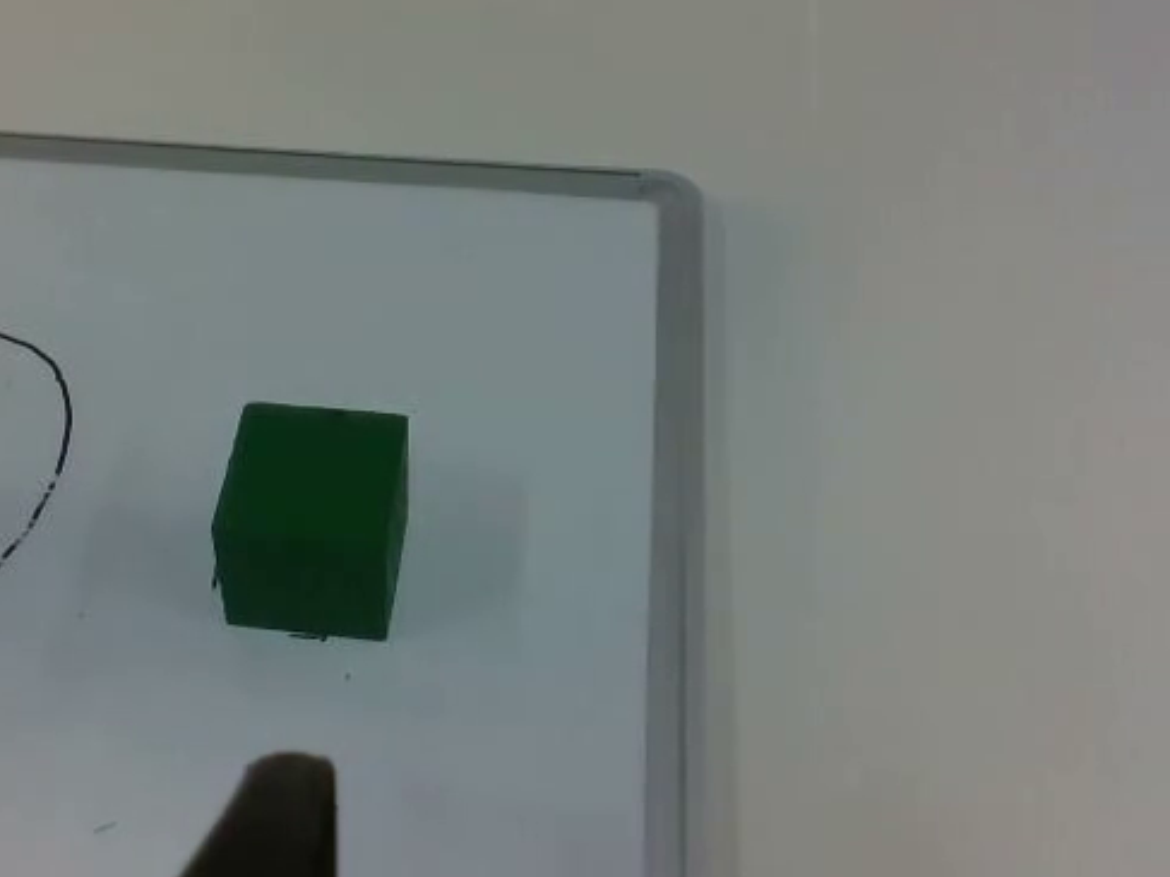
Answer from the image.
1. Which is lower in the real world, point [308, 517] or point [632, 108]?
Of point [308, 517] and point [632, 108], point [632, 108] is lower.
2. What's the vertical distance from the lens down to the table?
The lens's height over the table is 0.355 m.
